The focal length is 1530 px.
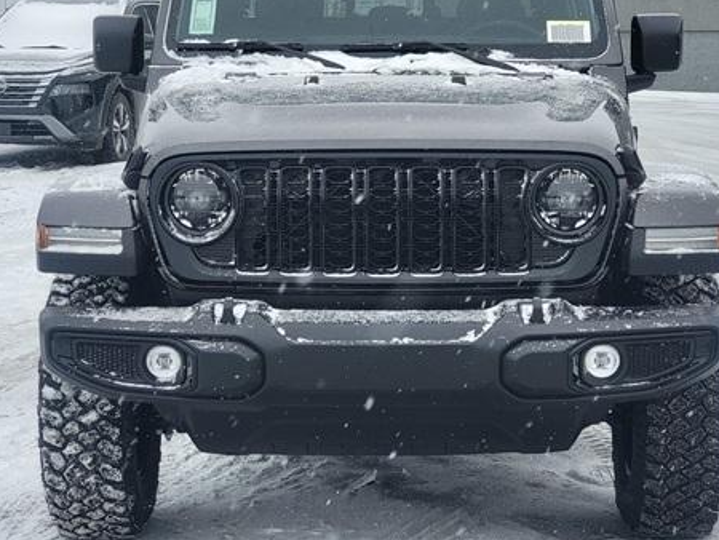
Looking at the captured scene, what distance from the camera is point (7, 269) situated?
9.87 metres

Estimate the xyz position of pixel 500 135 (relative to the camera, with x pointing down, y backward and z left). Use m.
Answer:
(-0.38, -4.29, -0.40)

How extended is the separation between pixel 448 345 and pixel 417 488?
4.52 feet

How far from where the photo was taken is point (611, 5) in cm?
566

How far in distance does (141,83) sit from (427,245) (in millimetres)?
2058

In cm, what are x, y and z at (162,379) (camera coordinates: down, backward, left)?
(30, -415, 53)

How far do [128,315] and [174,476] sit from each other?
134cm

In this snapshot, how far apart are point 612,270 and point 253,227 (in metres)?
1.04

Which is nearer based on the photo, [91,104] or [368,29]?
[368,29]

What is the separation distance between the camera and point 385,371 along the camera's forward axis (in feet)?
13.2

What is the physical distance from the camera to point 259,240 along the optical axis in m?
4.33

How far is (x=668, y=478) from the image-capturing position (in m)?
4.50

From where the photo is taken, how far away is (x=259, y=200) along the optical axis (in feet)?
14.1

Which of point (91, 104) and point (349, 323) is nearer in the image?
point (349, 323)

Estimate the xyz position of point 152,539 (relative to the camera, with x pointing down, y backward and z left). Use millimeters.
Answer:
(831, -4749, 638)

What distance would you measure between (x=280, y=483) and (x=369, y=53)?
1.53m

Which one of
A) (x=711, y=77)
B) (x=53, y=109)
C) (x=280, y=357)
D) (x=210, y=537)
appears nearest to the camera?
(x=280, y=357)

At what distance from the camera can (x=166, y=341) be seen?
4113mm

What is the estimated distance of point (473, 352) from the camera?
402 cm

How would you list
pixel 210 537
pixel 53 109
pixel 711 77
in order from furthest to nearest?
1. pixel 711 77
2. pixel 53 109
3. pixel 210 537

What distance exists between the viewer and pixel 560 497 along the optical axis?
5.14 metres

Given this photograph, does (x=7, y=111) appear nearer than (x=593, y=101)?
No

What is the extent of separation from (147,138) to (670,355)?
1.64 m
